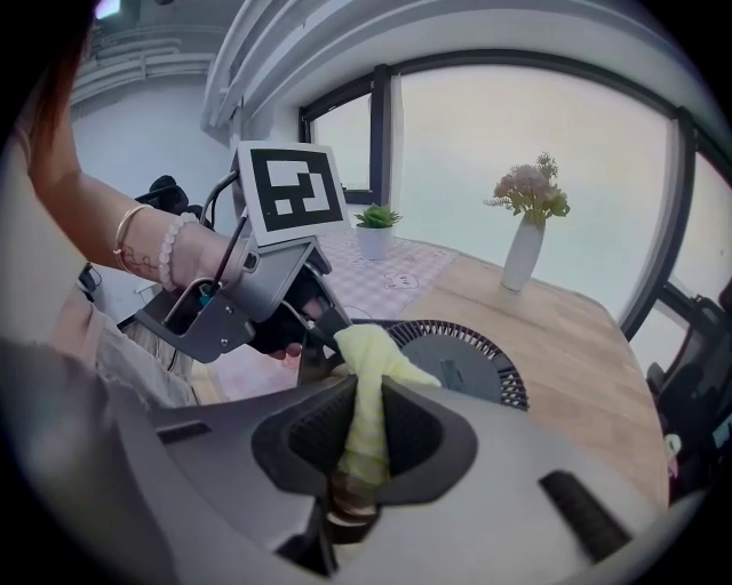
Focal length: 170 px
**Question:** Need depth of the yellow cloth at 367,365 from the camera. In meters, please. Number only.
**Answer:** 0.106

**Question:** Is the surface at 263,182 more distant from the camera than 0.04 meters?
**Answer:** yes

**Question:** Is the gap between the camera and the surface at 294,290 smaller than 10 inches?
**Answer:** yes

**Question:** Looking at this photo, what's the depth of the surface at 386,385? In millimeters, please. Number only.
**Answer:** 95

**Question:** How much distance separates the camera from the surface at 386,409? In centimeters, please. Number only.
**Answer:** 9.5

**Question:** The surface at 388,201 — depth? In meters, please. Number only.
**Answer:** 1.097

